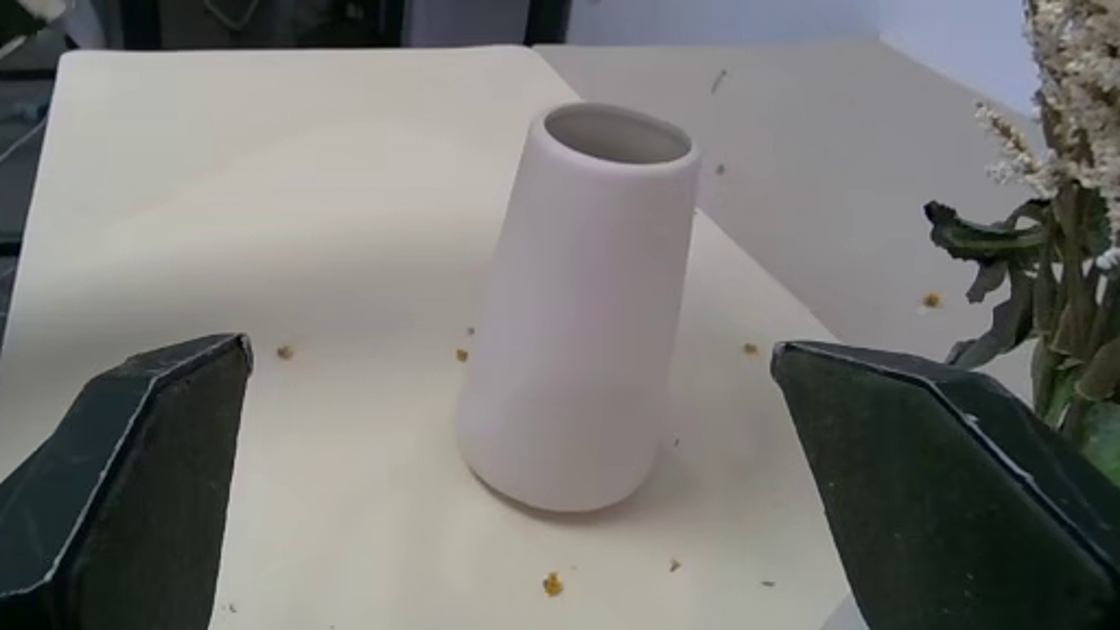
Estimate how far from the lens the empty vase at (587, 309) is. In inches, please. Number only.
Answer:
11.1
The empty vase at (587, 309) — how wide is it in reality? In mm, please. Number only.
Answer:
70
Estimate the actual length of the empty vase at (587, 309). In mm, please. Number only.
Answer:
147
